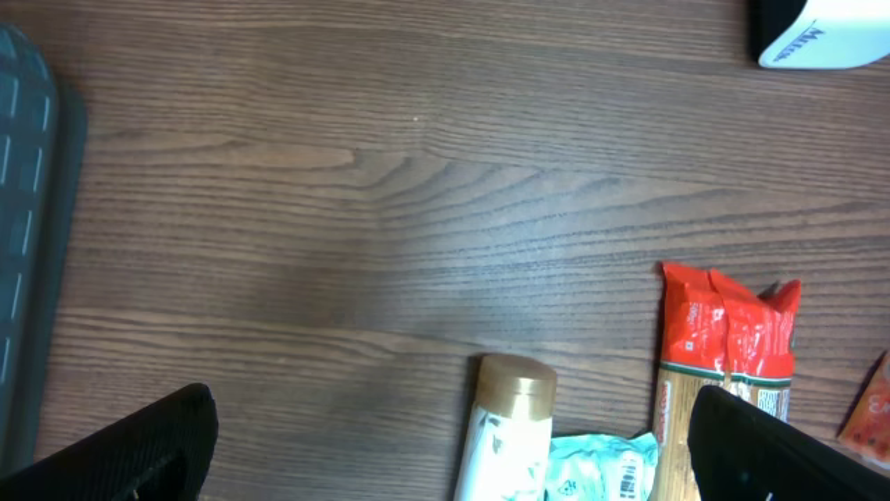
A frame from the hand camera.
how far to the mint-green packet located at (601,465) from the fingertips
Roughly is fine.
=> 23 centimetres.
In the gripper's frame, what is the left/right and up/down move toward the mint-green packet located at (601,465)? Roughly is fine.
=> Right 10 centimetres, down 17 centimetres.
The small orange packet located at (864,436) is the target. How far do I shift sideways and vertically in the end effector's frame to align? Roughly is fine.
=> Right 29 centimetres, down 18 centimetres.
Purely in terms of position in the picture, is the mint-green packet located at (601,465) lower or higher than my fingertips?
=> Lower.
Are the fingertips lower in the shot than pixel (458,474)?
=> No.
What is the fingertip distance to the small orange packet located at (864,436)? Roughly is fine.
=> 37 centimetres.
